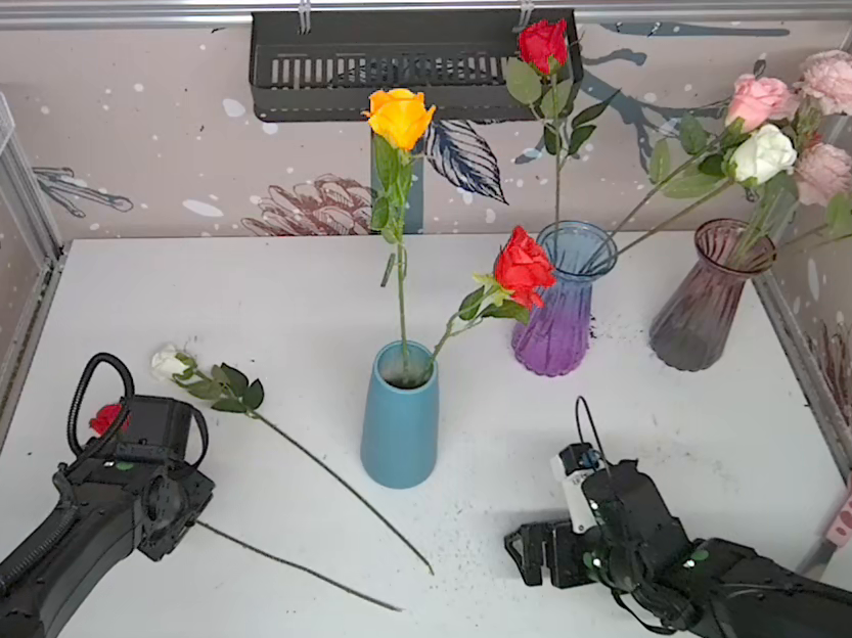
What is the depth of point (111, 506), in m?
0.60
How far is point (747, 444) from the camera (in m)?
1.00
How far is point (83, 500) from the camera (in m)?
0.60
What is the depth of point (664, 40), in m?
1.03
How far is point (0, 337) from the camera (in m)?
1.16
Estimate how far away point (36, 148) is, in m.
1.15
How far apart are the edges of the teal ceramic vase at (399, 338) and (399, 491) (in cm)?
23.1
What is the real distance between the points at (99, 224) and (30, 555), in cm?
84.9
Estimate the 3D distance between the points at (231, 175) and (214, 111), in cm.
12.1
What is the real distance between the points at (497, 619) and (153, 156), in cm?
82.9
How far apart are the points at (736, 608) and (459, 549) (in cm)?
36.1
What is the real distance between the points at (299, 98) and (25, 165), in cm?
50.0
